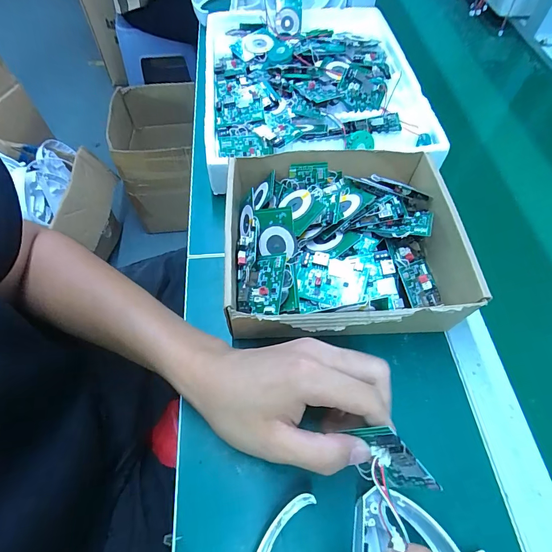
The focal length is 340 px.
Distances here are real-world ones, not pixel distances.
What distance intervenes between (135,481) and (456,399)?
379mm

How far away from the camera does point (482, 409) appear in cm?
29.6

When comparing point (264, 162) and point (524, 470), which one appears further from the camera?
point (264, 162)

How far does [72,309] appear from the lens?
0.993 feet

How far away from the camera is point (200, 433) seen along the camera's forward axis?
28.1cm

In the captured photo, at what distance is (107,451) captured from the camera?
39.6 cm

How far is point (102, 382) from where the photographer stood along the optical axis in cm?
39.7

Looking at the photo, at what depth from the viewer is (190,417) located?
0.282 meters

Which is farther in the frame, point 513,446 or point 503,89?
point 503,89

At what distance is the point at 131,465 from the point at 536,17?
1.005 metres

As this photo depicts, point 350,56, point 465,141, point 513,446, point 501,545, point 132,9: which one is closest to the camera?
point 501,545

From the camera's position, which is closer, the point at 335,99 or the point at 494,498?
the point at 494,498

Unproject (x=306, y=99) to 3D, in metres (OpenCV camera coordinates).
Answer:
(0.038, -0.218, 0.424)

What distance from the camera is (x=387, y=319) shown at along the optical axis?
26.7 centimetres

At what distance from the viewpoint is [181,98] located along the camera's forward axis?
1.173 metres

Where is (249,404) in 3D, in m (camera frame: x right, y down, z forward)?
(-0.017, 0.082, 0.218)

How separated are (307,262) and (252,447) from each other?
6.15 inches

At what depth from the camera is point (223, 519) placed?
0.838 ft

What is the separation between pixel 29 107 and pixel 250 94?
121.4 centimetres

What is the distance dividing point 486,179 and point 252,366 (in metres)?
0.965

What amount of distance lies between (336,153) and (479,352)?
0.242 m

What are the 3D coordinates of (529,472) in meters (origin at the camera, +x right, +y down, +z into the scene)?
(0.201, 0.156, 0.272)

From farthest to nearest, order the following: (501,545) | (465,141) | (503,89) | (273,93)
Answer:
(465,141)
(503,89)
(273,93)
(501,545)
